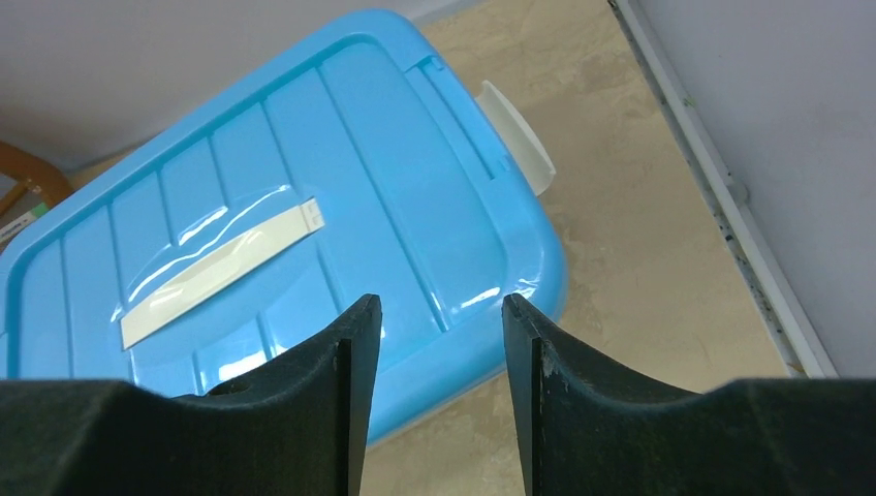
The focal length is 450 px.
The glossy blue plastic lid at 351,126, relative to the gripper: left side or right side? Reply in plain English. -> Measured against the claw, the glossy blue plastic lid at 351,126 lies left.
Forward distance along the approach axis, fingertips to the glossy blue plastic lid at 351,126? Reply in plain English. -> Ignoring sideways offset, the glossy blue plastic lid at 351,126 is ahead of the fingertips along the gripper's axis by 12.9 centimeters.
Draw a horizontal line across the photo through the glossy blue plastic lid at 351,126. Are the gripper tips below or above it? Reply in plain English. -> In the photo, the gripper tips are below the glossy blue plastic lid at 351,126.
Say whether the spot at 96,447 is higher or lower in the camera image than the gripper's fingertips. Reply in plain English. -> In the camera image, the spot at 96,447 appears lower than the gripper's fingertips.
